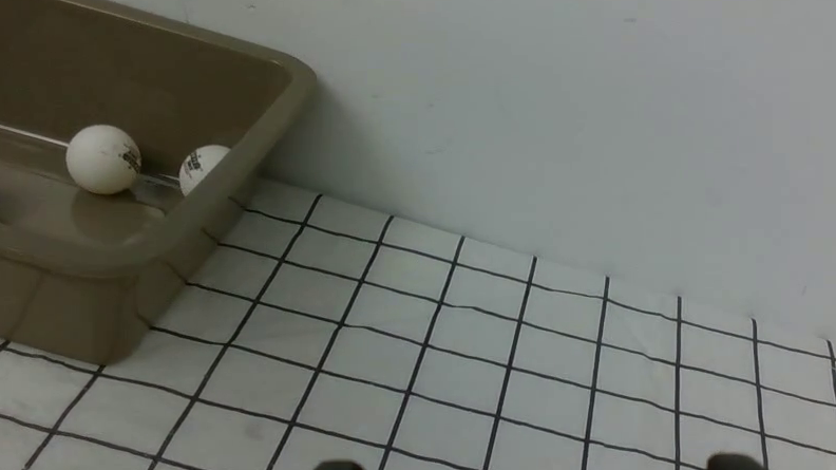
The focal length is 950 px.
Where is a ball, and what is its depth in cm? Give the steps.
Pixel: (102, 158)
Endpoints: (103, 125), (103, 193)
Span in pixels = 193 − 125 = 68 px
True span ≈ 3.9 cm
Depth = focal length × true span / span in pixels = 950 × 3.9 / 68 = 54.5 cm
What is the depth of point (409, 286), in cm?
56.1
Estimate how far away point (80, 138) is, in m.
0.542
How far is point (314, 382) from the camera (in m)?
0.484
